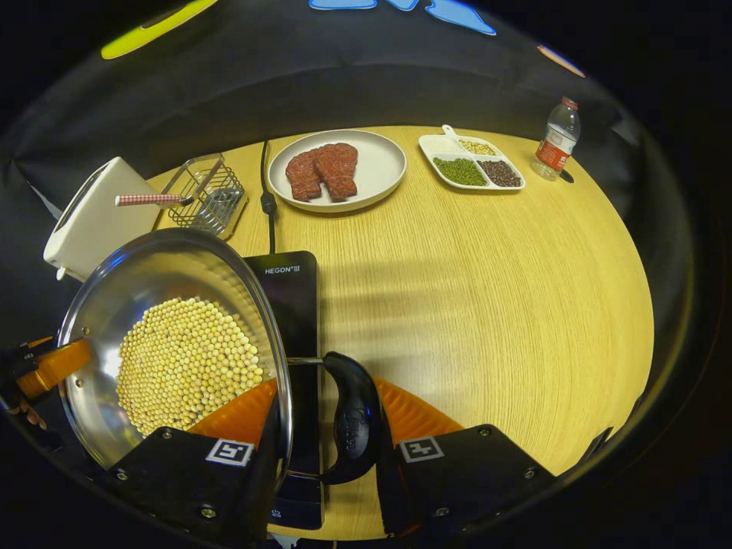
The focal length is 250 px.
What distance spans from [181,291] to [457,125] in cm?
58.9

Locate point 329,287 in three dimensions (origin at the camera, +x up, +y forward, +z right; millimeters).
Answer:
(-17, 267, -40)

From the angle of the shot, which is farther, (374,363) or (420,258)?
(420,258)

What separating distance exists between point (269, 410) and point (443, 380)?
7.10 inches

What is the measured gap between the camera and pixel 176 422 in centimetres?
12.0

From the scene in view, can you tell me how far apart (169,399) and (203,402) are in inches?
1.54

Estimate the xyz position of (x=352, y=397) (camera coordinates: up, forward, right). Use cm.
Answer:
(-6.5, 10.1, -0.4)

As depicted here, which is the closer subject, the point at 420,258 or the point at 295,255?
the point at 295,255

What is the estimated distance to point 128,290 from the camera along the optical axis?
15.2 cm

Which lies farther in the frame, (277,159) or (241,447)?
(277,159)

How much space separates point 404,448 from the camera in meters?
0.06

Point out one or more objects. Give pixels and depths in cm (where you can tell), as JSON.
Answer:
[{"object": "white toaster", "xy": [87, 222]}, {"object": "small water bottle", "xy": [557, 138]}, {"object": "black induction cooktop", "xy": [293, 305], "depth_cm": 20.1}, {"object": "round wooden bench", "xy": [479, 290], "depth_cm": 25.7}, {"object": "pot", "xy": [167, 351], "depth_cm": 15.7}, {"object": "wire basket", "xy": [209, 197]}]

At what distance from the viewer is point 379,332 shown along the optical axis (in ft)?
0.79

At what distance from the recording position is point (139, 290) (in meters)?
0.16

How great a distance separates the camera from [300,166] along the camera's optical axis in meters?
0.33

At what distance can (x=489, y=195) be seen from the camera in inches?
12.70

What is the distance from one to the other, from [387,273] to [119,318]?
30.1cm

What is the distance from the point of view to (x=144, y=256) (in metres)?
0.15
